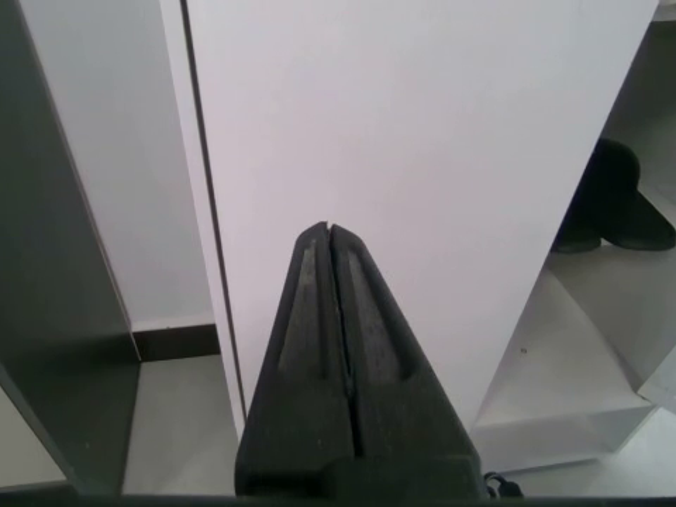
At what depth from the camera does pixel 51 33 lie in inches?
16.57

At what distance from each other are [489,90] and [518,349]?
0.434 metres

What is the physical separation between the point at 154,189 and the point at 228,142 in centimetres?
33.8

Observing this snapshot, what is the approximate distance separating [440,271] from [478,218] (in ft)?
0.158

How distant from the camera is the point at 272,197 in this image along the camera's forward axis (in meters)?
0.279

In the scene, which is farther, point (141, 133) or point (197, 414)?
point (197, 414)

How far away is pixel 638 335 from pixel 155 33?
636 mm

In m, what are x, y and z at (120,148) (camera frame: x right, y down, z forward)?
(-0.250, -0.121, 0.505)

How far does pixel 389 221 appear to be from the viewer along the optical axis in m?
0.313

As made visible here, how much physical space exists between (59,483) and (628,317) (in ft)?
2.205

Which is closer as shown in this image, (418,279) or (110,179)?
(418,279)

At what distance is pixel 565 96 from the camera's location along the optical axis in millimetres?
288

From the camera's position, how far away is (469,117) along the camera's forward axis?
0.920 ft

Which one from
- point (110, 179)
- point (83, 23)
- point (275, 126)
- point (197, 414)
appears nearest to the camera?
point (275, 126)

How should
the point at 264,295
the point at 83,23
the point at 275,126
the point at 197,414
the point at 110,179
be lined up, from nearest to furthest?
the point at 275,126 < the point at 264,295 < the point at 83,23 < the point at 110,179 < the point at 197,414

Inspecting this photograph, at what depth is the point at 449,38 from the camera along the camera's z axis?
9.82 inches

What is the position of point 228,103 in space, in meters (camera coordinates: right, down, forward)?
(-0.058, -0.079, 0.239)

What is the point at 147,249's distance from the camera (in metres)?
0.597

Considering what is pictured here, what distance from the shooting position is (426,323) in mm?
387

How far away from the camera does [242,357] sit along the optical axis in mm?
356

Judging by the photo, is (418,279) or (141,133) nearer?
(418,279)

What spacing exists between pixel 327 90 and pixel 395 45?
41 millimetres

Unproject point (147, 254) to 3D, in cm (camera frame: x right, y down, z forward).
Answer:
(-26.0, 0.1, 60.2)
